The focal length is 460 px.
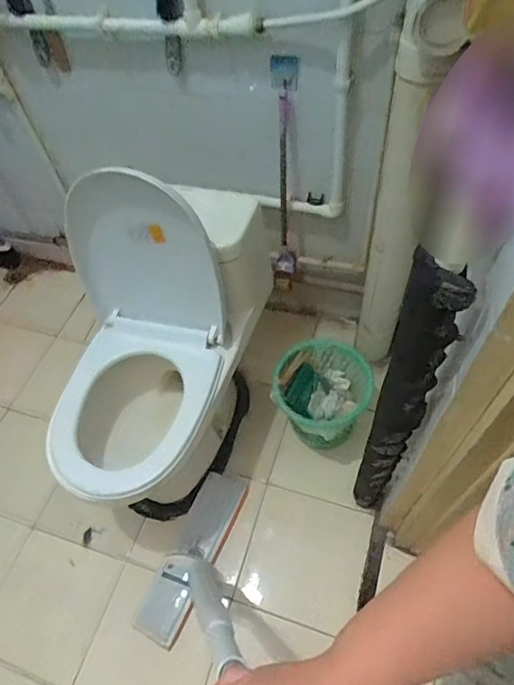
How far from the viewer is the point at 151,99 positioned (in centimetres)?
118.5

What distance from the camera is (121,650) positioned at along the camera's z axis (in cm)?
112.6

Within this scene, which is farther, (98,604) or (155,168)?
(155,168)

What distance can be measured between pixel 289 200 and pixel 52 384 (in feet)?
3.44

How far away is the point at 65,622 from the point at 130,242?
97.3 centimetres

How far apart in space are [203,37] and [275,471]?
3.619ft

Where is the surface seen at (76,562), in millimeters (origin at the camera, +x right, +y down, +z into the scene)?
(-489, 598, 1256)

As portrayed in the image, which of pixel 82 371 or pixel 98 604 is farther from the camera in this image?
pixel 98 604

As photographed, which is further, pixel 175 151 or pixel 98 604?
pixel 175 151

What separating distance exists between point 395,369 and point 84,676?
1074 mm

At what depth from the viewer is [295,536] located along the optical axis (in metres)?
1.20

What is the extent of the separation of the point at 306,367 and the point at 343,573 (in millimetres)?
526

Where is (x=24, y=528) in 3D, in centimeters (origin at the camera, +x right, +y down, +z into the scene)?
(-66.0, 52.9, 131.5)

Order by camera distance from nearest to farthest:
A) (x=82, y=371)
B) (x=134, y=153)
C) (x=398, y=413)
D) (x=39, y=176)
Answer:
(x=398, y=413), (x=82, y=371), (x=134, y=153), (x=39, y=176)

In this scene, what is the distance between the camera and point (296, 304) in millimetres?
1599

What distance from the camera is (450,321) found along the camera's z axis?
0.53 m

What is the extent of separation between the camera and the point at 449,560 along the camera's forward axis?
326 millimetres

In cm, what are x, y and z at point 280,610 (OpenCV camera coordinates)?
(5.8, 65.9, 114.0)

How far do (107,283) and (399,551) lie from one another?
960 mm

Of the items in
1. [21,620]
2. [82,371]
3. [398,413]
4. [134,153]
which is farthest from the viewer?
[134,153]

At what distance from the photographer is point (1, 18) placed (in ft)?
3.48

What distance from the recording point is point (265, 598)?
1.15 meters

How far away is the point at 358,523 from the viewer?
120.7cm
